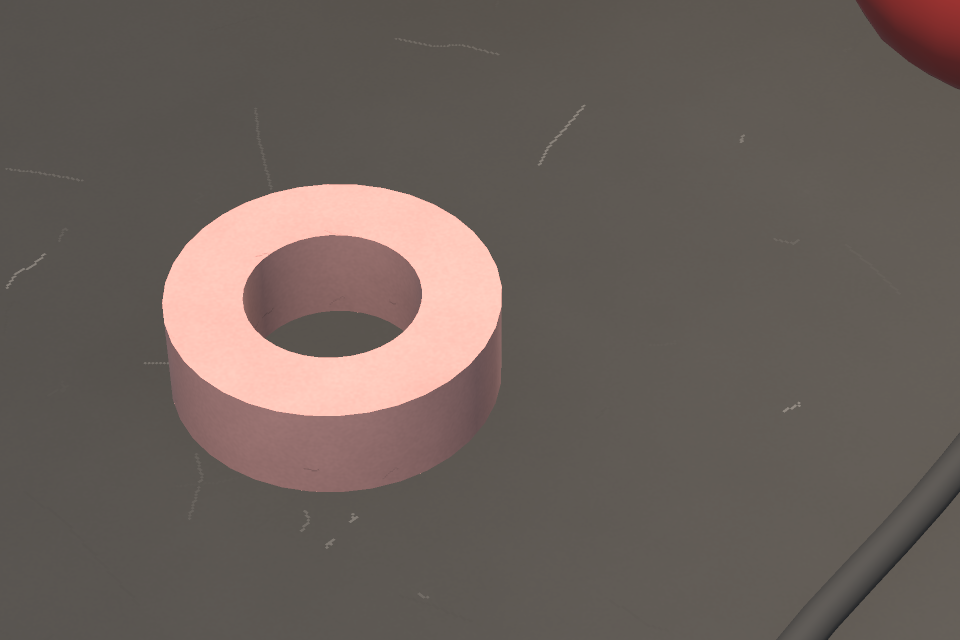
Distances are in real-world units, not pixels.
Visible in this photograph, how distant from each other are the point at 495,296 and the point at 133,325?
7.1 centimetres

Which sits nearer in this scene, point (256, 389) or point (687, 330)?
point (256, 389)

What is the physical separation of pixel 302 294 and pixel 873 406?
0.107m

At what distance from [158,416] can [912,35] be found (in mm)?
164

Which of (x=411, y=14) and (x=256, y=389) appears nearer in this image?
(x=256, y=389)

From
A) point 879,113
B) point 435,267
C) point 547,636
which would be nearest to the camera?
point 547,636

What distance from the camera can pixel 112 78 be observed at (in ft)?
1.847

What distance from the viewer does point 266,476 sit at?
479 mm

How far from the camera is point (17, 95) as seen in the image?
1.833ft

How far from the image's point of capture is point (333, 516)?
0.475 metres

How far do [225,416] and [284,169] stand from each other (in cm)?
8.2

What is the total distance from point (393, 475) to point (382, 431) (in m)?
0.012

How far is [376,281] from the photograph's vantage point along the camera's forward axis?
0.505 metres

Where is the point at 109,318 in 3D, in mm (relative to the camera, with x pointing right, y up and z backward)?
(-69, 0, -511)

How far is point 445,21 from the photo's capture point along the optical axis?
57.7 centimetres

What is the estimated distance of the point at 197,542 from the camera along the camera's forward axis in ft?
1.544

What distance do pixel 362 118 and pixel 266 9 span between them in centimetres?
4.2

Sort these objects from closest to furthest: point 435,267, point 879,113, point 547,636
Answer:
point 547,636
point 435,267
point 879,113

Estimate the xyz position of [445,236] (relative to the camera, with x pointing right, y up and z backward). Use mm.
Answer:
(-6, 15, -499)

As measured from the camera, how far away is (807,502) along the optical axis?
18.78 inches

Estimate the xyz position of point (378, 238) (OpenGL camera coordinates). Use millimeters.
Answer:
(-18, 15, -499)

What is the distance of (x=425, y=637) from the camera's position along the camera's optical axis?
1.493 feet

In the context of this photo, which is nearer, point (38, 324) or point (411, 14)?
point (38, 324)
